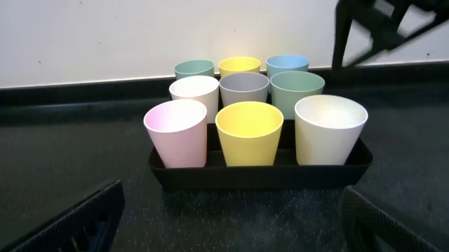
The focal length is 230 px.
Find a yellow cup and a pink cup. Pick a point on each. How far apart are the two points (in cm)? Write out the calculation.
Yellow cup: at (248, 120), depth ~ 28.7 cm
Pink cup: at (175, 122), depth ~ 29.5 cm
Gap across the image ~ 9.4 cm
Depth gap = 29.5 - 28.7 = 0.8 cm
Distance = sqrt(gap across the image**2 + depth gap**2) = sqrt(9.4**2 + 0.8**2) = 9.4 cm
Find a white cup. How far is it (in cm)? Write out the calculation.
Position in the image: (331, 117)
Opposite edges: (331, 95), (331, 164)
Span in pixels = 164 - 95 = 69 px
Physical span ~ 8.2 cm
Distance = focal length * physical span / span in pixels = 230 * 8.2 / 69 = 27.3 cm
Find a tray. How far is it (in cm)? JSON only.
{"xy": [287, 175], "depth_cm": 26.1}
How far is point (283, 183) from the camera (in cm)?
27.1
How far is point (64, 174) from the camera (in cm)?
32.8
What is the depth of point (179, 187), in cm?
28.3
